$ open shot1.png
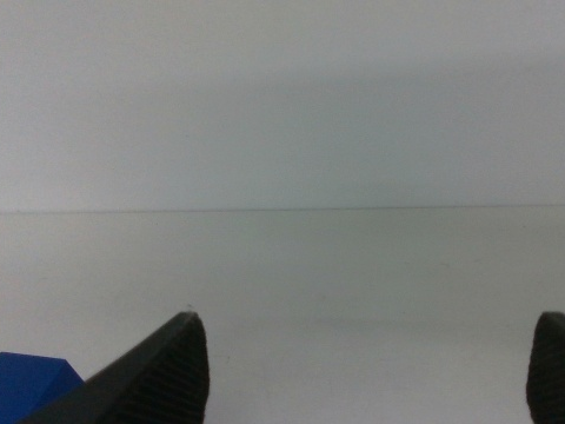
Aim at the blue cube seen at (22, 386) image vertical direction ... Down.
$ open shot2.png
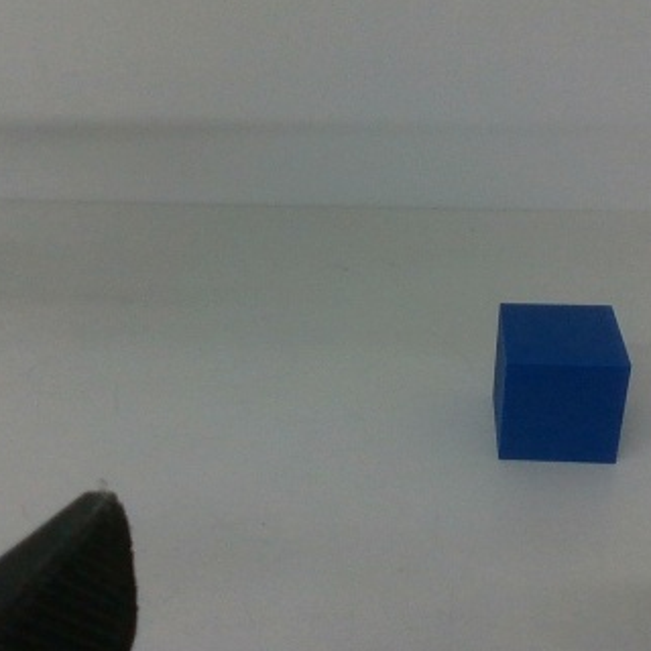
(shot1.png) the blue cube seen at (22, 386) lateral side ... Left.
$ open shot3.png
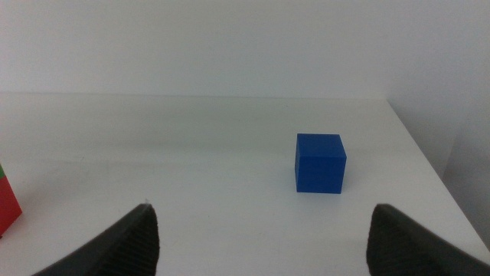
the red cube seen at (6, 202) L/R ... Left.
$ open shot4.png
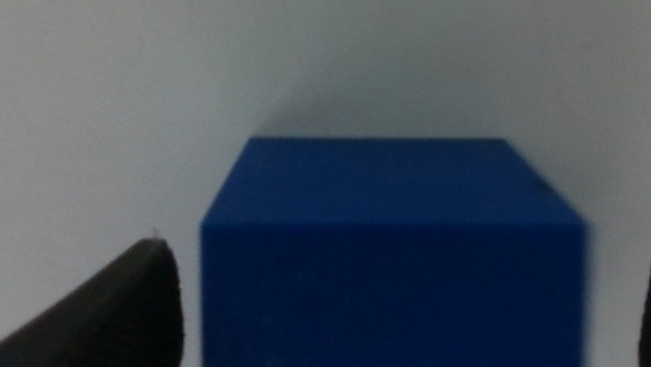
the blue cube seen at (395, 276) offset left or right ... 0.3 centimetres to the left.
